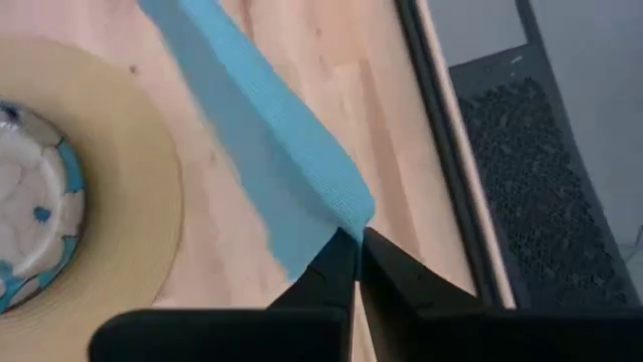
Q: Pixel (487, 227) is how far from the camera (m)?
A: about 0.379 metres
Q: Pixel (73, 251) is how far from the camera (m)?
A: about 0.320 metres
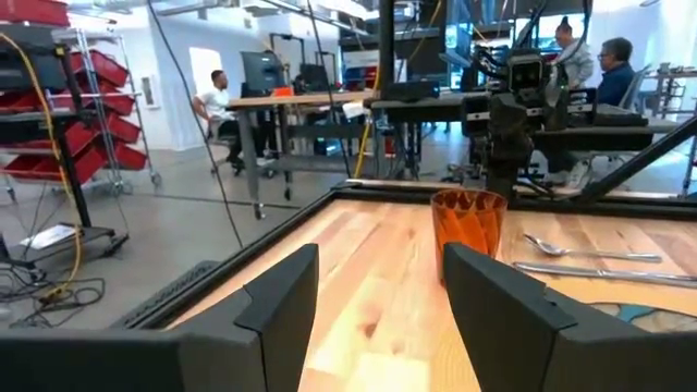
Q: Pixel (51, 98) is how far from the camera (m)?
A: about 2.357 metres
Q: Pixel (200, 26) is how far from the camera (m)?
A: about 5.429 metres
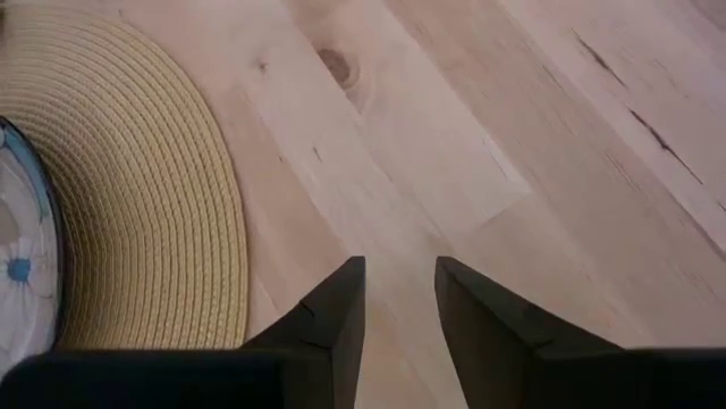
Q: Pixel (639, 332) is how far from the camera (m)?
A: about 0.147 metres
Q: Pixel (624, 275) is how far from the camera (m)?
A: about 0.151 metres
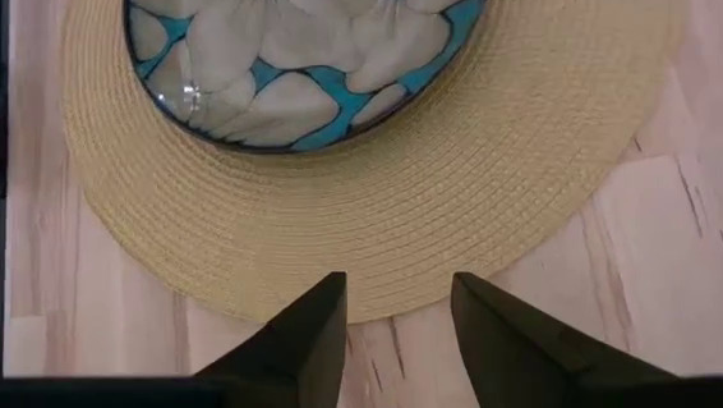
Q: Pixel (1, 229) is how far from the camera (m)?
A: about 0.278 metres
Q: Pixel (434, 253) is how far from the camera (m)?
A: about 0.201 metres
